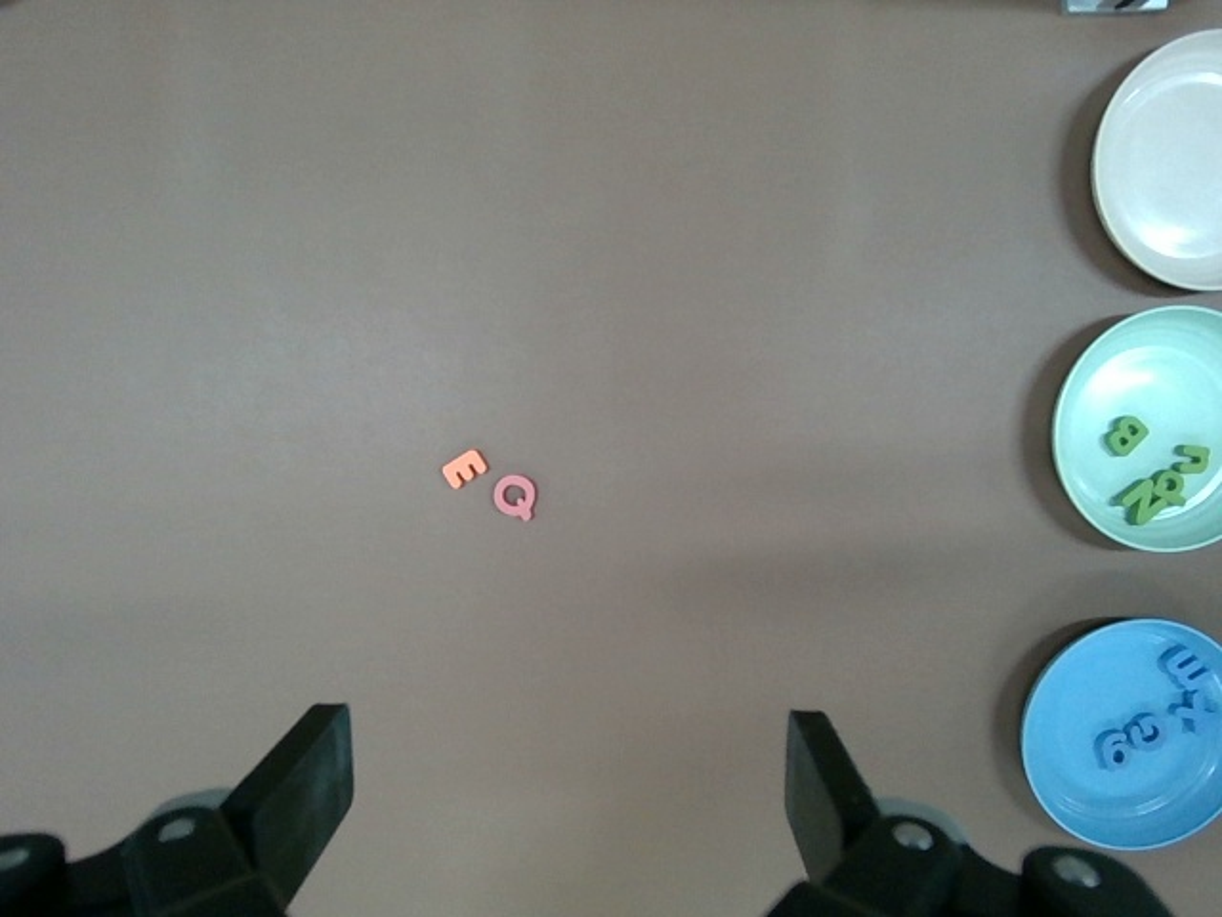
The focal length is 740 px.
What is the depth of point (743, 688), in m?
0.619
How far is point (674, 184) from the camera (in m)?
0.587
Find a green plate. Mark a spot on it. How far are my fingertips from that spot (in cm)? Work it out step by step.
Where the fingertips would meet: pixel (570, 746), depth ≈ 16.4 cm
Green plate: pixel (1152, 367), depth ≈ 60.8 cm
Forward = object depth − fingertip depth = 60.8 − 16.4 = 44.4 cm
Right of the fingertips ≈ 45.4 cm
Down from the fingertips ≈ -14.4 cm
Straight-line distance = √(forward² + right² + down²) = √(44.4² + 45.4² + (-14.4)²) = 65.1 cm
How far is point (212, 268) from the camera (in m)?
0.577
